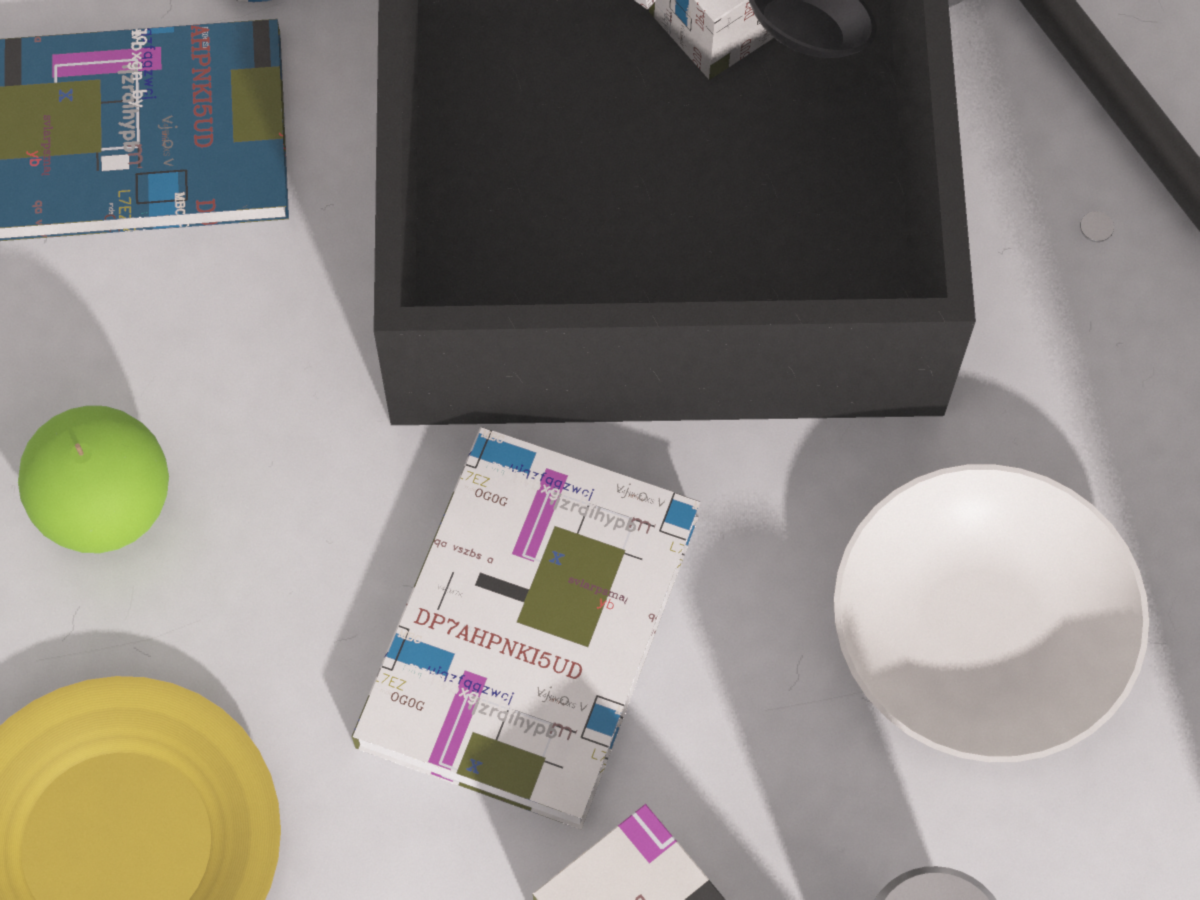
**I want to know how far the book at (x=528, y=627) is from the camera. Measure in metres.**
1.29

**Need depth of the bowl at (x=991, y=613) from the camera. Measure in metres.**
1.32

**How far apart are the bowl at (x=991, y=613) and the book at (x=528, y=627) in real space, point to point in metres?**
0.24

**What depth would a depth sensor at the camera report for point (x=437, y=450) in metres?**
1.36

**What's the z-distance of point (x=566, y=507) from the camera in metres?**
1.32

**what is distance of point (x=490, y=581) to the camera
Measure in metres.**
1.30

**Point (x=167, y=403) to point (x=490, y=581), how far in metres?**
0.21

